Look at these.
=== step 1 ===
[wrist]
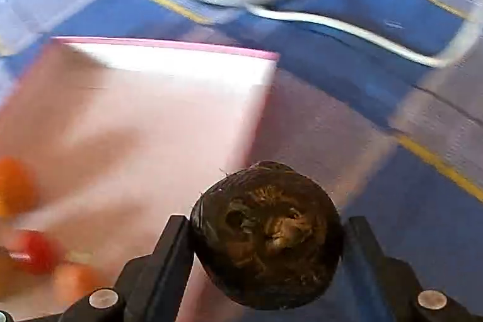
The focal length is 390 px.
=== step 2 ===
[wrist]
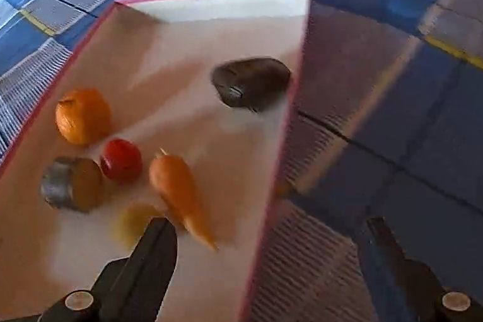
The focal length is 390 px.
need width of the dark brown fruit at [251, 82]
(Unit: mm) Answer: 33mm.
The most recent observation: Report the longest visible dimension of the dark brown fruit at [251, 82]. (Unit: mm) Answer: 47mm.
